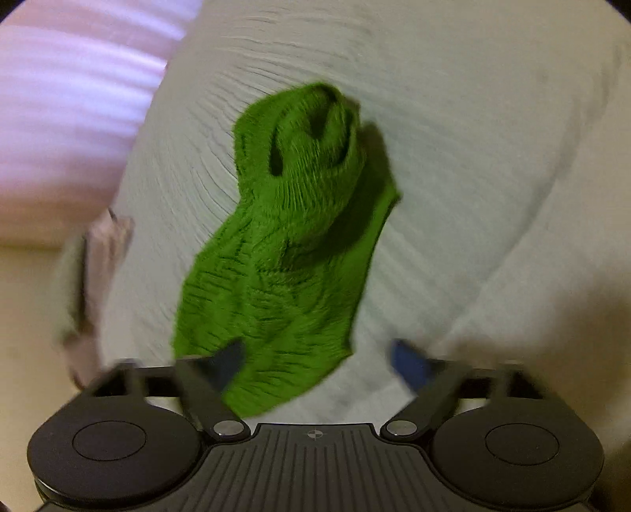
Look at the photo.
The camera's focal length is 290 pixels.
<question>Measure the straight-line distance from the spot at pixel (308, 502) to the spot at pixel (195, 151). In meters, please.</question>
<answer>0.623 metres</answer>
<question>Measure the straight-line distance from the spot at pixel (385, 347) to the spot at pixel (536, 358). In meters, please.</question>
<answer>0.130 metres</answer>
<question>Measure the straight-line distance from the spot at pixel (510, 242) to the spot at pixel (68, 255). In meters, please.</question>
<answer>1.238 metres</answer>
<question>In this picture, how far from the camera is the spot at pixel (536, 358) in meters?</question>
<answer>0.162 metres</answer>
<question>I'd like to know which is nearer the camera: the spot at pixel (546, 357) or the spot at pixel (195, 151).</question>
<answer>The spot at pixel (546, 357)</answer>
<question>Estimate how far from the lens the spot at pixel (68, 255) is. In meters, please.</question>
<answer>0.807 metres</answer>
